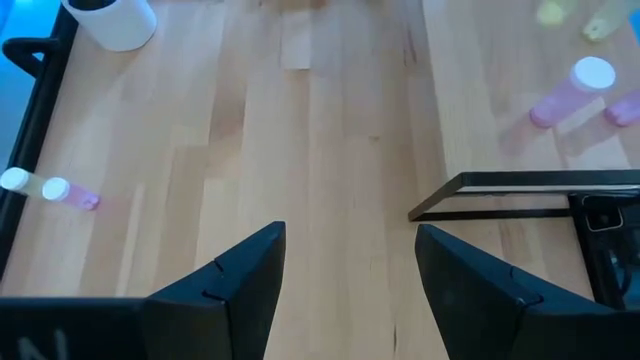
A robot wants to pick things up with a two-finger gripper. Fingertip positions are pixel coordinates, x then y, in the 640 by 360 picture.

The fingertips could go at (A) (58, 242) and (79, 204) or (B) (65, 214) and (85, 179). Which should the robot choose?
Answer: B

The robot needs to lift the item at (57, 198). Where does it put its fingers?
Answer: [[62, 213], [83, 178]]

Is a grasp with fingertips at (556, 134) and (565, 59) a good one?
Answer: Yes

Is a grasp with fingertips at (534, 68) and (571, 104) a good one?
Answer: No

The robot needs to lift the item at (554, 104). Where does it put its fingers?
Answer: [[541, 76], [593, 118]]

